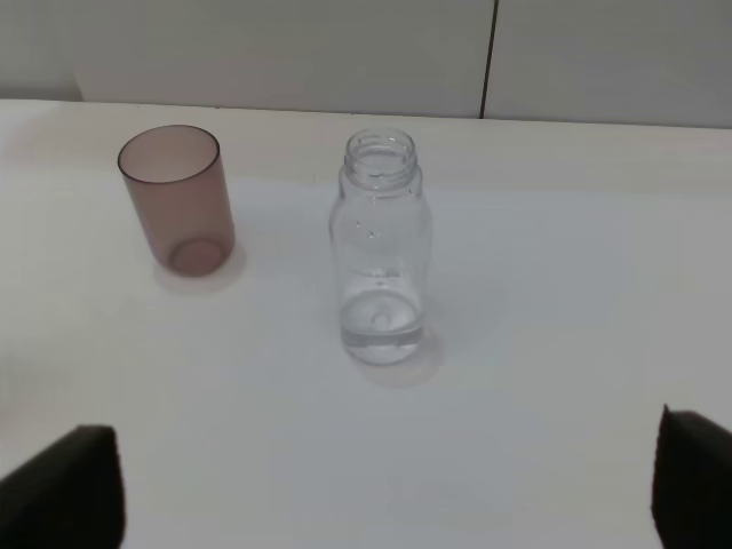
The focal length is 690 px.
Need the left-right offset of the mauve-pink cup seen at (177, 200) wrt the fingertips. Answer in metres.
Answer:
0.131m to the left
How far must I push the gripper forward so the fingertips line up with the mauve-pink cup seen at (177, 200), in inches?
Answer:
14.2in
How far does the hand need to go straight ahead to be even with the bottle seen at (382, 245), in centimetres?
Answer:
28.3cm
